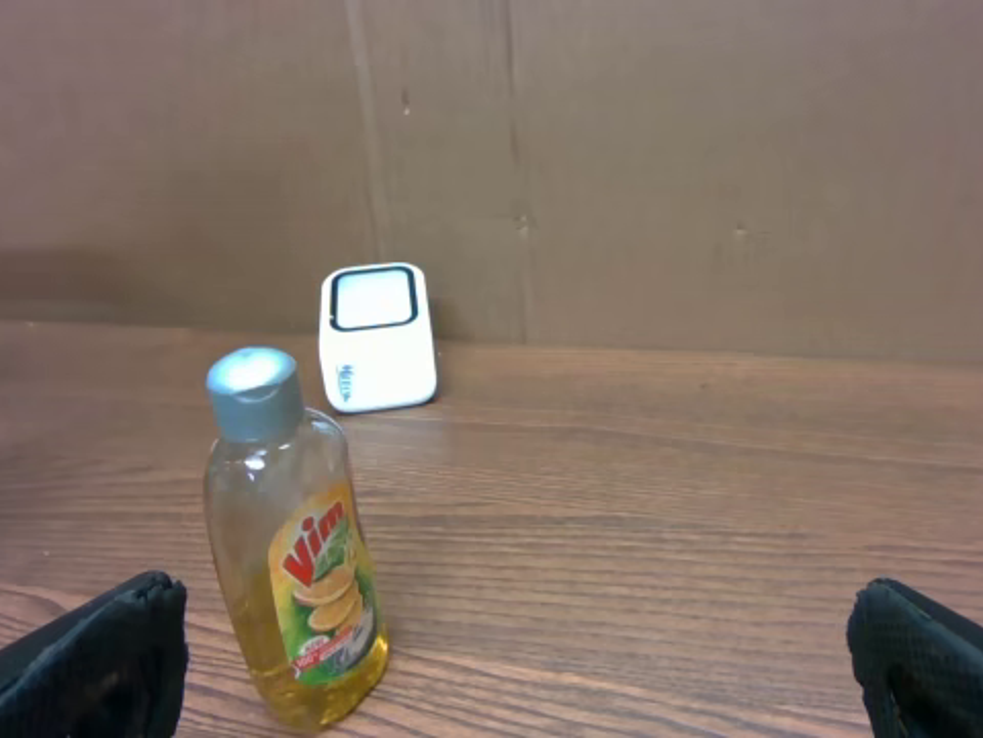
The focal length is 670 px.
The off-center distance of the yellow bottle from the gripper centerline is 93 millimetres to the left.
